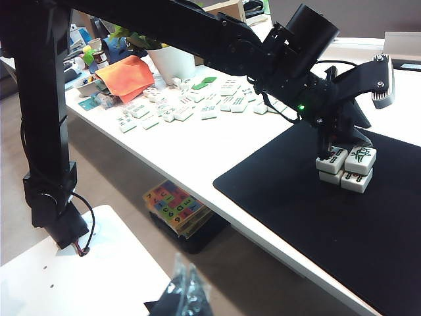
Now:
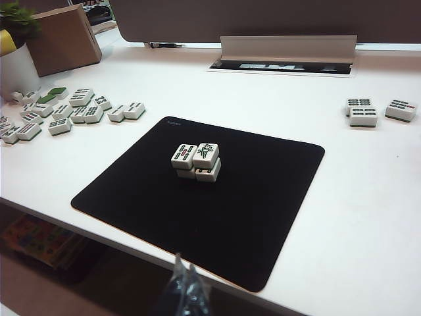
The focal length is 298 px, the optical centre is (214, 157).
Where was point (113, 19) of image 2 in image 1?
[265, 13]
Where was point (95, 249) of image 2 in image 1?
[213, 227]
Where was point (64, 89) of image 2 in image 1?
[215, 78]
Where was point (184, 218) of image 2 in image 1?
[323, 224]
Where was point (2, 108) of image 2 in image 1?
[164, 90]
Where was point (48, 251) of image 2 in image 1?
[176, 219]
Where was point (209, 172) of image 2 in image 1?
[358, 181]
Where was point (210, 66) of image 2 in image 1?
hidden
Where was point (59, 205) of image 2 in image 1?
[203, 183]
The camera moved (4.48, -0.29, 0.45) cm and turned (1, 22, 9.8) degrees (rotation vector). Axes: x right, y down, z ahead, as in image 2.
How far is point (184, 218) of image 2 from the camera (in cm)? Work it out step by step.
In image 1: (323, 224)
Lens distortion: small
Corrected for the turn = (323, 224) rotated by (-1, -22, -9.8) degrees = (214, 216)
Shift in x = 214 - 184 = 30 px
Pixels from centre = 214 - 214 = 0 px
Depth = (focal length · move right - pixels from centre · move ahead) / shift = (298 · 4.48 - 0 · 0.45) / 30 = (1335.04 - 0) / 30 = 1335.04 / 30 = 44.5 cm
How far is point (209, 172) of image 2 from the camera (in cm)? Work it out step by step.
In image 1: (358, 181)
Lens distortion: small
Corrected for the turn = (358, 181) rotated by (-1, -22, -9.8) degrees = (236, 170)
Shift in x = 236 - 209 = 27 px
Pixels from centre = 236 - 214 = 22 px
Depth = (focal length · move right - pixels from centre · move ahead) / shift = (298 · 4.48 - 22 · 0.45) / 27 = (1335.04 - 9.9) / 27 = 1325.14 / 27 = 49.1 cm
